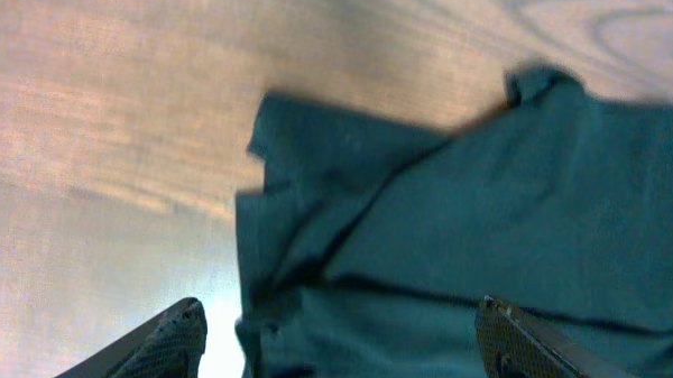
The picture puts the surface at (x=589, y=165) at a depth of 0.33 m.
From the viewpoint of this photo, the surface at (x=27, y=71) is 0.28 m away.
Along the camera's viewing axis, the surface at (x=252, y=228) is 0.30 m out.
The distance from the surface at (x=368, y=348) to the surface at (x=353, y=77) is 0.23 m.
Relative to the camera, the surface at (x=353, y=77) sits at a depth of 0.32 m.
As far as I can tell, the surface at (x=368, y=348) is 0.29 m from the camera.
